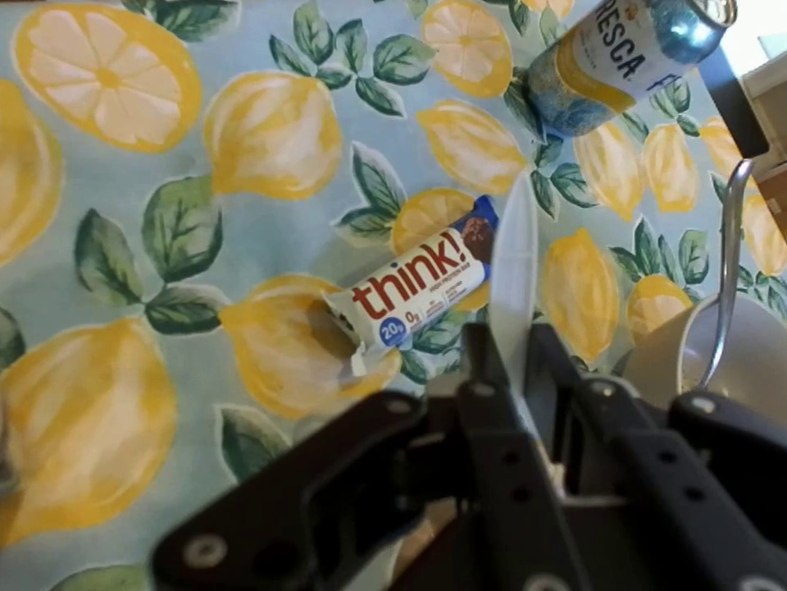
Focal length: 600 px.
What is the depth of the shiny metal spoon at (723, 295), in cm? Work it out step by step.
Actual size ≈ 12.9 cm
Endpoints: (712, 378), (742, 160)
Apparent size = sqrt((742 - 712)^2 + (378 - 160)^2) = 220 px
Depth = focal length * actual size / apparent size = 600 * 12.9 / 220 = 35.2 cm
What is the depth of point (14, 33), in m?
0.258
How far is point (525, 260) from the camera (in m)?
0.165
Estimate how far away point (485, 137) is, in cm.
38.4
